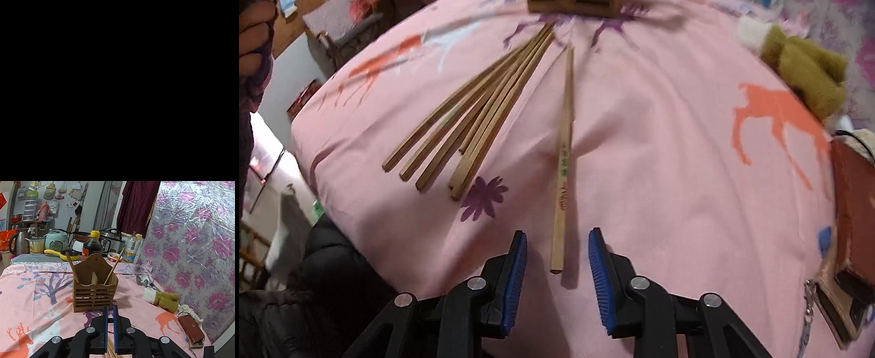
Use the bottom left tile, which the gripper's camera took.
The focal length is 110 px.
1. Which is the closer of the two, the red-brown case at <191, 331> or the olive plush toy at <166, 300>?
red-brown case
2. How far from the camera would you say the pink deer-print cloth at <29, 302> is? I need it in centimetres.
34
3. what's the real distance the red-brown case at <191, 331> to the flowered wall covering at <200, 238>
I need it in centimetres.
47
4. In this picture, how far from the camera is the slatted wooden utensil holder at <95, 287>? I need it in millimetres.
351
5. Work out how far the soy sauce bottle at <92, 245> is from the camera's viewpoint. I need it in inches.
15
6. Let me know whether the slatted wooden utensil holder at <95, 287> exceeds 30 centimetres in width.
nope
